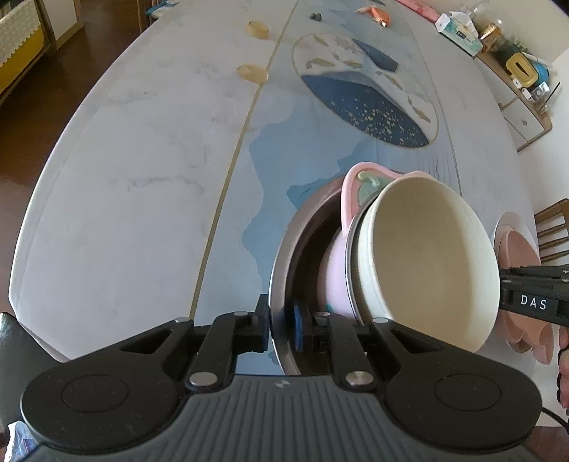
Query: Of the spot at column 288, row 300 and the spot at column 141, row 273, which sits deeper in the scene?
Result: The spot at column 141, row 273
Query: Give the pixel coordinates of a steel bowl. (Use "null" if it's out of view.)
Result: column 284, row 256
Query: Length of the straight line joining the spot at column 336, row 347 and the spot at column 494, row 247?
Result: About 30 cm
